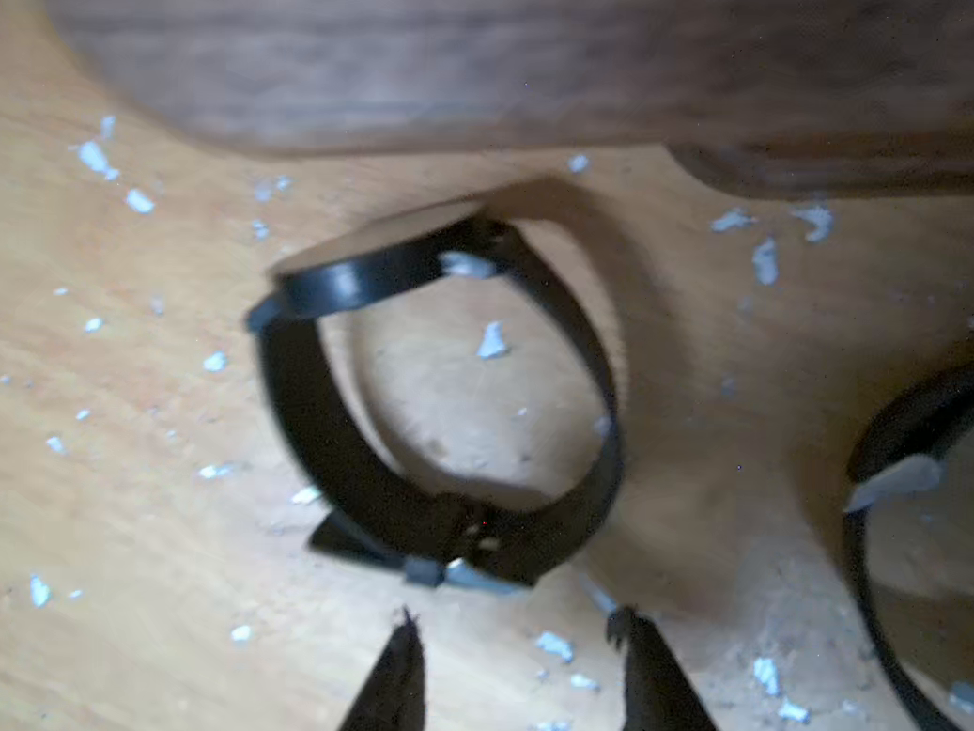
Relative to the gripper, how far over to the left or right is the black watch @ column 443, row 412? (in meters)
Looks like 0.015 meters left.
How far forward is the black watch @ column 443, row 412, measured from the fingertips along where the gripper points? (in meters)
Close to 0.050 meters.
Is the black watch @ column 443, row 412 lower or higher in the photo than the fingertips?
In the photo, the black watch @ column 443, row 412 appears higher than the fingertips.
